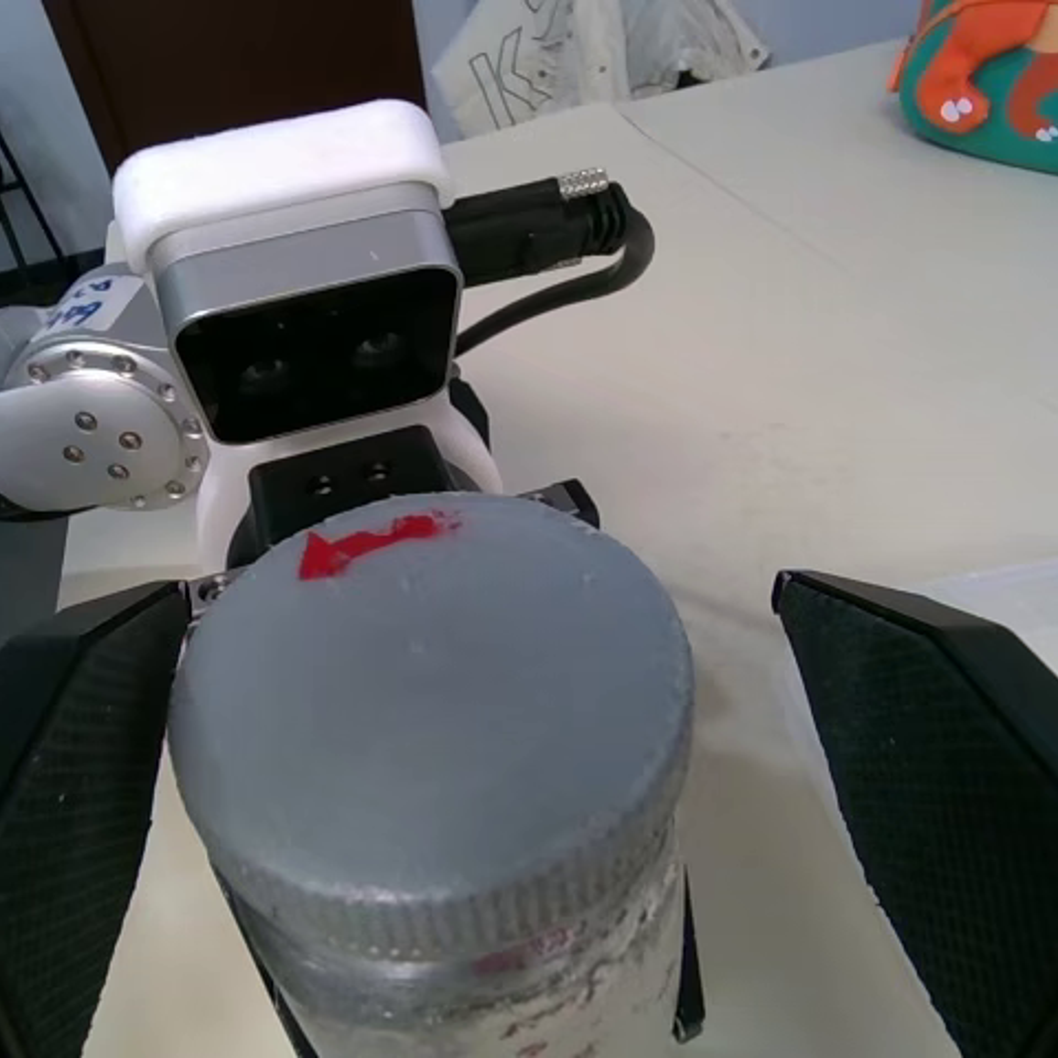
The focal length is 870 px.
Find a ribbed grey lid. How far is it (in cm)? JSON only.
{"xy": [428, 739], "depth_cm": 7.3}
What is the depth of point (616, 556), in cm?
8.6
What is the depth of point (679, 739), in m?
0.072
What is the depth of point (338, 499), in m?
0.143
